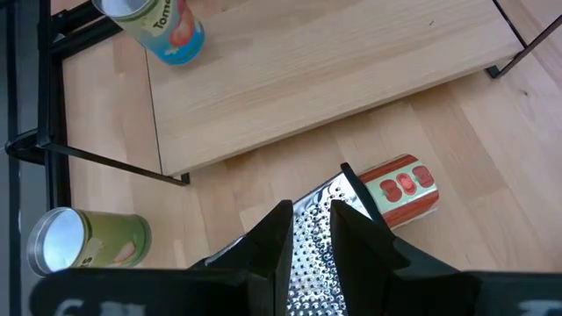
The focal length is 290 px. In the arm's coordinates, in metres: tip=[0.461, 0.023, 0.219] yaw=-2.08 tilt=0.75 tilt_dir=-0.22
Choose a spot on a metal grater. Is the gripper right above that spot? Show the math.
Metal grater: at (320, 237)
Where the gripper would land: (344, 248)
Error right in the image ≈ -0.016 m
Error up in the image ≈ 0.005 m
Image right, in the arm's axes = (cos(yaw), sin(yaw)) = (cos(-2.08), sin(-2.08)) = (-0.487, -0.873)
Image up, in the arm's axes = (-sin(yaw), cos(yaw)) = (0.873, -0.487)
Move = error right * image right + error up * image up = -0.016 * (-0.487, -0.873) + 0.005 * (0.873, -0.487) = (0.012, 0.012) m
New position = tip + move = (0.461, 0.023) + (0.012, 0.012) = (0.473, 0.035) m
Length of the move = sqrt(0.012^2 + 0.012^2) = 0.017 m
Lined up (within 0.02 m)? 0.017 < 0.02, so yes
